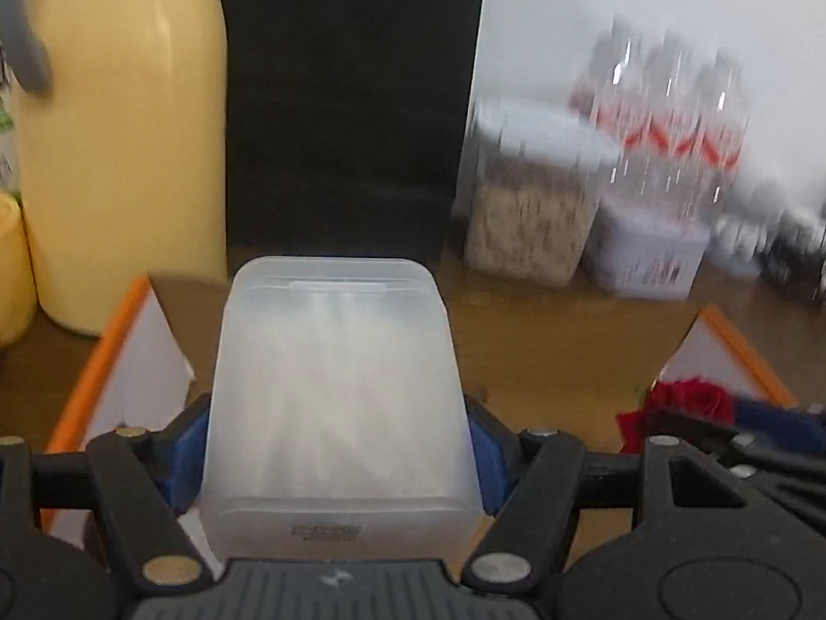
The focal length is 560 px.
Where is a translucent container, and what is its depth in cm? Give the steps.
Pixel: (340, 442)
Opposite edges: (212, 408), (464, 407)
Size in pixels = sqrt((464 - 212)^2 + (408 - 407)^2) = 252 px
True size: about 5.7 cm
Depth = focal length * true size / size in pixels = 560 * 5.7 / 252 = 12.7 cm
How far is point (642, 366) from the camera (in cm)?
31.2
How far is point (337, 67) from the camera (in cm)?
39.7
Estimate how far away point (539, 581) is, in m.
0.06
